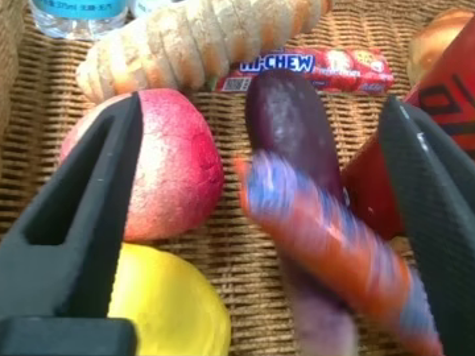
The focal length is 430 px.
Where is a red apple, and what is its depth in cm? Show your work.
Location: (158, 161)
Endpoints: (170, 236), (185, 98)
Span in pixels = sqrt((185 - 170)^2 + (236 - 98)^2) = 139 px
Real span ≈ 6.0 cm
Distance from the camera = focal length * real span / span in pixels = 430 * 6.0 / 139 = 18.6 cm
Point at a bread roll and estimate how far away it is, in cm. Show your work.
Location: (205, 23)
Endpoints: (187, 1), (223, 75)
Span in pixels = sqrt((223 - 187)^2 + (75 - 1)^2) = 82 px
Real span ≈ 4.2 cm
Distance from the camera = focal length * real span / span in pixels = 430 * 4.2 / 82 = 22.0 cm
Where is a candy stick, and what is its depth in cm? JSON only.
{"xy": [317, 62], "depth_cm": 28.2}
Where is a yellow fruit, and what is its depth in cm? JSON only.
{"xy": [165, 306], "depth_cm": 15.6}
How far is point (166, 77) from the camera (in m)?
0.215
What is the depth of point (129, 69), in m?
0.210
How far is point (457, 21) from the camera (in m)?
0.318
